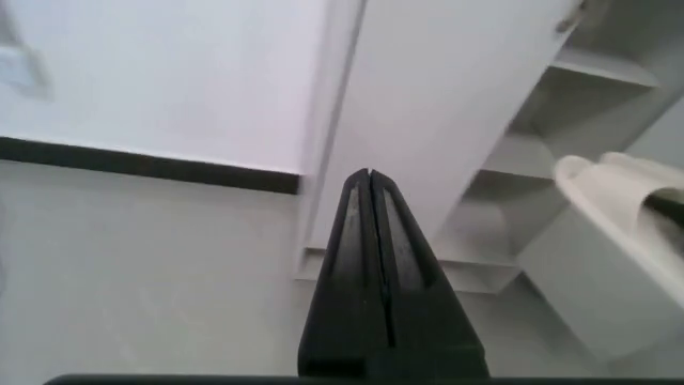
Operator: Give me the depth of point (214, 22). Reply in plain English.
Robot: It's roughly 0.583 m from the lens.
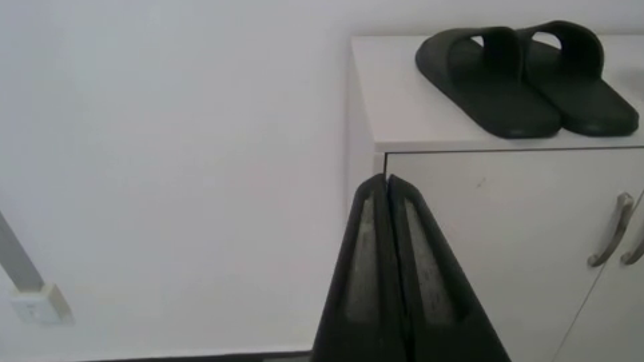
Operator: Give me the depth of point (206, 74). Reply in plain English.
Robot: It's roughly 0.558 m from the lens.
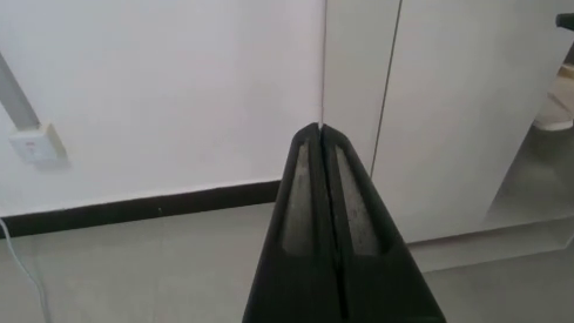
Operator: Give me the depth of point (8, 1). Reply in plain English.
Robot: It's roughly 0.533 m from the lens.
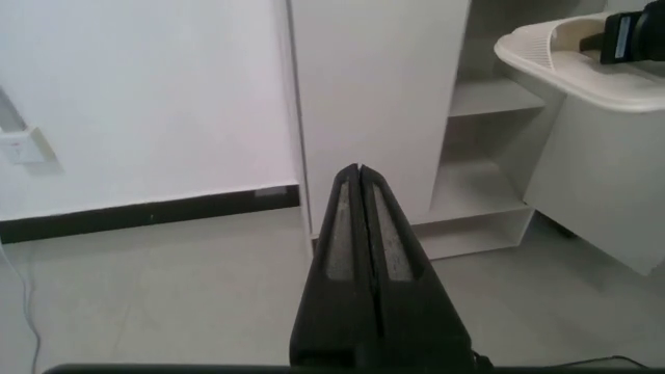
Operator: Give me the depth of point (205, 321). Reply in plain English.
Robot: It's roughly 0.647 m from the lens.
